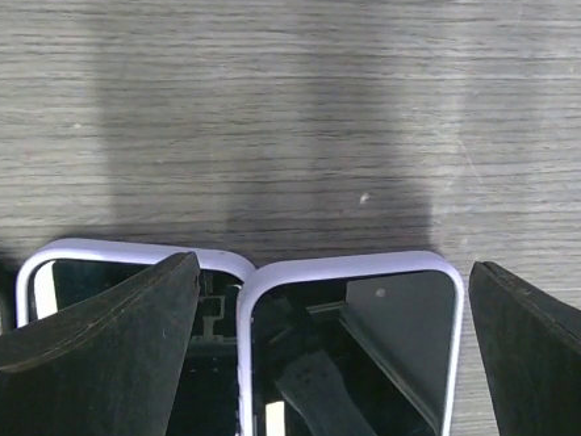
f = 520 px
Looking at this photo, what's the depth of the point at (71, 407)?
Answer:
87 millimetres.
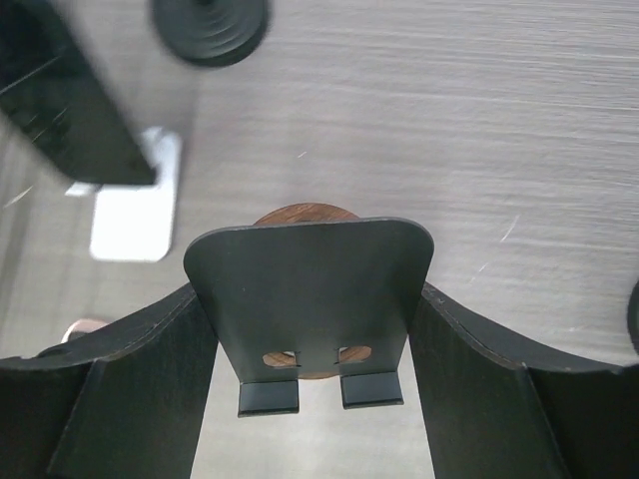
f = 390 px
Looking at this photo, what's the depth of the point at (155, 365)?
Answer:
88 millimetres.
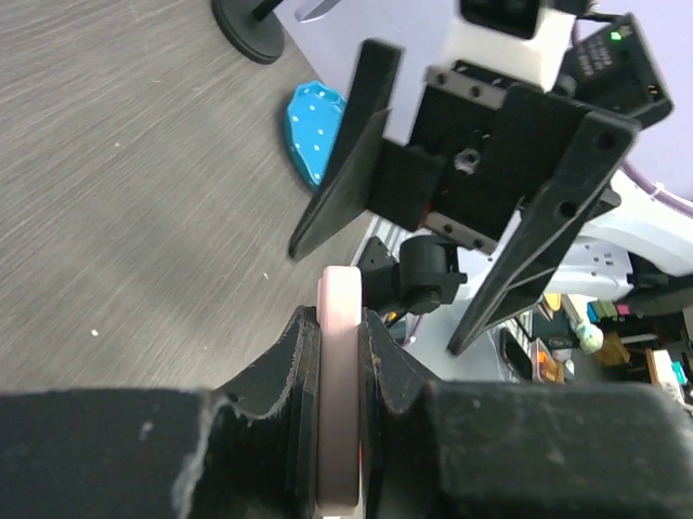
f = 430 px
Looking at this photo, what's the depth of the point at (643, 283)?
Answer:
455 millimetres.
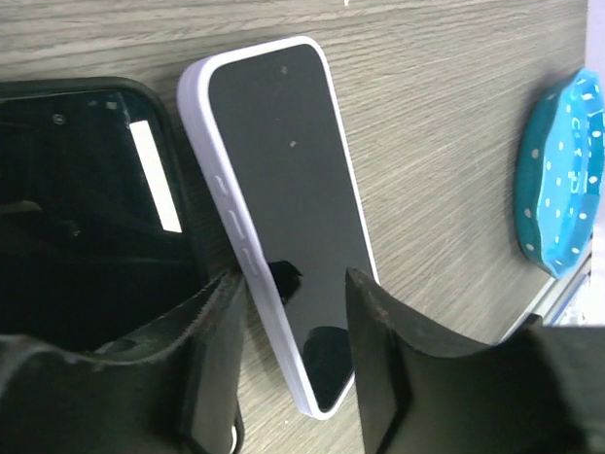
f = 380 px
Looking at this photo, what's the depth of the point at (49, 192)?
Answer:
102 millimetres.
